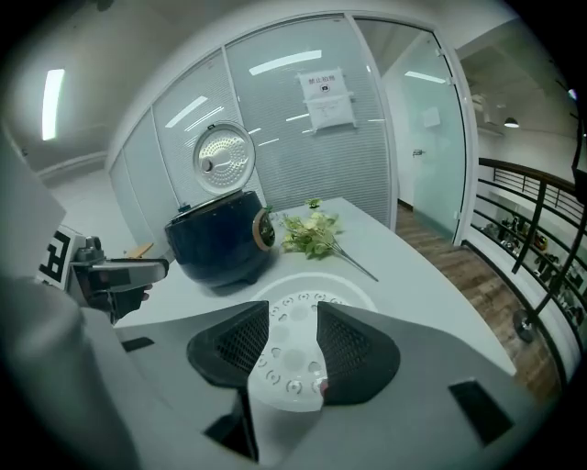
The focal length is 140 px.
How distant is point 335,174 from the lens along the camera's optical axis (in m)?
1.021

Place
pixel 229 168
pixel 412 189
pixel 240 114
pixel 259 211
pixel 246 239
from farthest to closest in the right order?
pixel 412 189 → pixel 240 114 → pixel 229 168 → pixel 259 211 → pixel 246 239

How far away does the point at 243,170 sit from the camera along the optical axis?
0.439m

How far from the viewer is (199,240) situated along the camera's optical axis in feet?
0.830

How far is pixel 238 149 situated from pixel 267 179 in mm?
724

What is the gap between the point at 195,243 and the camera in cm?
25.3

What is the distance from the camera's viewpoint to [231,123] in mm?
365

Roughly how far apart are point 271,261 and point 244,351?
0.347 meters

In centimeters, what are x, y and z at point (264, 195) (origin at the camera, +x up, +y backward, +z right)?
(33.9, -118.5, -23.9)

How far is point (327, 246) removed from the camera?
356 mm

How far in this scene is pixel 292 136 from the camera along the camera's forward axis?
928 mm

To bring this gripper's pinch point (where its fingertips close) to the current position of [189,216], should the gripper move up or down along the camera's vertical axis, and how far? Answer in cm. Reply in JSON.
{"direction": "up", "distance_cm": 9.0}

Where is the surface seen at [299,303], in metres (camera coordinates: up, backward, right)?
(-0.133, -0.250, 0.015)

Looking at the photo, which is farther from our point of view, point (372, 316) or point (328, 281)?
point (328, 281)

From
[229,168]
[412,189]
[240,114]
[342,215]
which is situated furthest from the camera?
[412,189]

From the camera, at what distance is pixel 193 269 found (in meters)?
0.274

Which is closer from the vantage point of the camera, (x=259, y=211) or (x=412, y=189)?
(x=259, y=211)

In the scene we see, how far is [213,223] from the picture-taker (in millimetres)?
255

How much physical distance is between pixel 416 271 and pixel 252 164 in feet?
1.761

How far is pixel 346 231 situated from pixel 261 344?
0.435 m

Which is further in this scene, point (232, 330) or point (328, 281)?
point (328, 281)

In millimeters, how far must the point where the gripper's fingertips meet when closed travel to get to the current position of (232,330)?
49

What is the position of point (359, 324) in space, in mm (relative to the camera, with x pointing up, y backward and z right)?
(-50, -64, 37)

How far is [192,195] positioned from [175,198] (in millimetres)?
307

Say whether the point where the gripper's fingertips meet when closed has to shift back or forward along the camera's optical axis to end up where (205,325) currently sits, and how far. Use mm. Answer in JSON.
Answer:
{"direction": "back", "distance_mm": 45}

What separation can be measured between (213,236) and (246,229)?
72mm

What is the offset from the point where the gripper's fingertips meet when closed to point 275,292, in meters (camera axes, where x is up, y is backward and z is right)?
(-0.062, -0.156, -0.025)
